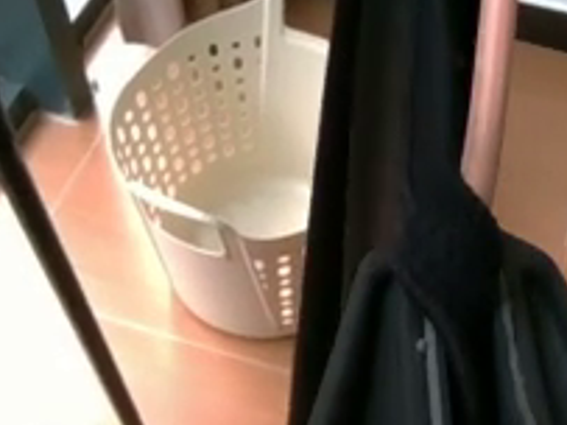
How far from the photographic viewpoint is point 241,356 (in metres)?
1.370

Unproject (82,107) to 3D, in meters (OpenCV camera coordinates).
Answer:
(-0.330, -0.171, 1.596)

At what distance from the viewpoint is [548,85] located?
1640 mm

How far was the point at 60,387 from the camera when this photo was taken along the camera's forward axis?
53.15 inches

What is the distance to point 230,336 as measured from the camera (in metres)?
1.389

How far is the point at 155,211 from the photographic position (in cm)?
114.3

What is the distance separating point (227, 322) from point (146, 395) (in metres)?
0.158

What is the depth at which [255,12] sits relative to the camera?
132.0cm

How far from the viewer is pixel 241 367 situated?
1357mm

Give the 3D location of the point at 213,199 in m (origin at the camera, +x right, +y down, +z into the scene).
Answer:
(-0.106, -0.017, 1.483)

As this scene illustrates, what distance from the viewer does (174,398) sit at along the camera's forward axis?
1332 millimetres

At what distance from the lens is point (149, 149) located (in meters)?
1.341

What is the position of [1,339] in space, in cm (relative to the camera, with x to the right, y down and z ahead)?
(-41.8, 19.4, 140.5)

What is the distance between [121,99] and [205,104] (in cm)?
18.4
